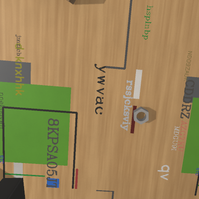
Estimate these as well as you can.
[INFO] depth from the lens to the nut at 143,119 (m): 0.233
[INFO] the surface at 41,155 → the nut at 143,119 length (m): 0.100
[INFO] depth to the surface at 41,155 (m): 0.249
